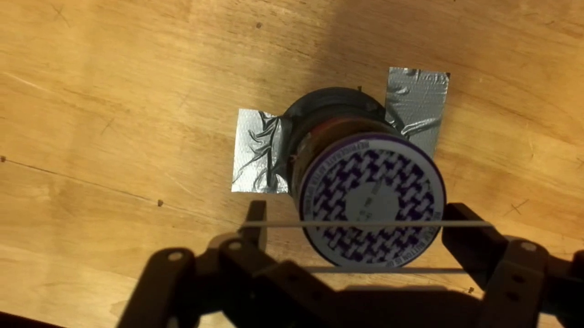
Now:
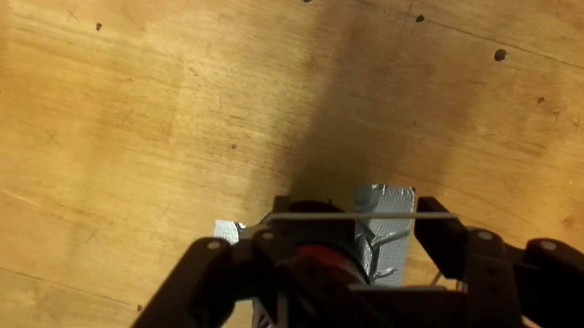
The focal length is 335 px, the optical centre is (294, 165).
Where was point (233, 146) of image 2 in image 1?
[258, 25]
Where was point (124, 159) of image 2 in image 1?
[140, 39]
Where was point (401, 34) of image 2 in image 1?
out of view
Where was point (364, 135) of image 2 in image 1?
[399, 13]
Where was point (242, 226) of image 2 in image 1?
[267, 115]
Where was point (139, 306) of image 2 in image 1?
[160, 201]
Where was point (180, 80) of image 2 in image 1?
out of view
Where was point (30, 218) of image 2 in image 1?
[40, 106]
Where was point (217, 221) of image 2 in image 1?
[240, 110]
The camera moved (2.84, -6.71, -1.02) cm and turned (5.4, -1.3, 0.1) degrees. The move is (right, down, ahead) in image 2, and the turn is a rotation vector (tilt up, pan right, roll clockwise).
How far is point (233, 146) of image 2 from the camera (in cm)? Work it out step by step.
In image 1: (258, 25)
Lens distortion: small
Corrected for the turn = (258, 25) rotated by (-5.4, 1.3, -0.1) degrees = (267, 61)
Parallax in y = 61 - 146 = -85 px
Pixels from centre = 61 - 165 = -104 px
Depth = (focal length * move down - pixels from centre * move ahead) / parallax = (335 * (-6.71) - (-104) * (-1.02)) / (-85) = (-2247.85 - 106.08) / (-85) = -2353.93 / (-85) = 27.7 cm
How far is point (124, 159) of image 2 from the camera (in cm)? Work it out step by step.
In image 1: (140, 39)
Lens distortion: small
Corrected for the turn = (140, 39) rotated by (-5.4, 1.3, -0.1) degrees = (153, 75)
Parallax in y = 75 - 159 = -84 px
Pixels from centre = 75 - 165 = -90 px
Depth = (focal length * move down - pixels from centre * move ahead) / parallax = (335 * (-6.71) - (-90) * (-1.02)) / (-84) = (-2247.85 - 91.8) / (-84) = -2339.65 / (-84) = 27.9 cm
